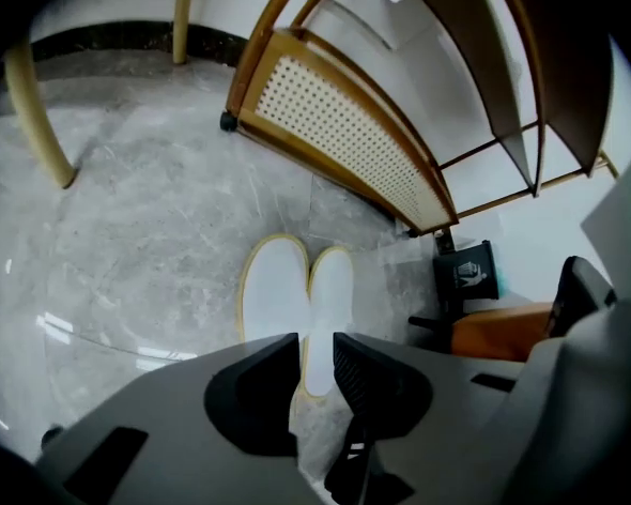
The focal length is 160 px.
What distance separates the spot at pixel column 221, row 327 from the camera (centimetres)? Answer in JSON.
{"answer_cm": 18.1}

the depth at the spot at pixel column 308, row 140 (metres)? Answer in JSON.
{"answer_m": 0.254}

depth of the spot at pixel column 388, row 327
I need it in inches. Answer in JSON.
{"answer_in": 15.0}

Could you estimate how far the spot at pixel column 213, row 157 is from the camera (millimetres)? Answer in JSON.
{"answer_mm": 219}

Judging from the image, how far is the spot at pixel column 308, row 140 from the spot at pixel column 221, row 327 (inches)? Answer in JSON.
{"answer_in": 12.8}

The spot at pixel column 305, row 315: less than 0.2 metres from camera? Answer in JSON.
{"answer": false}

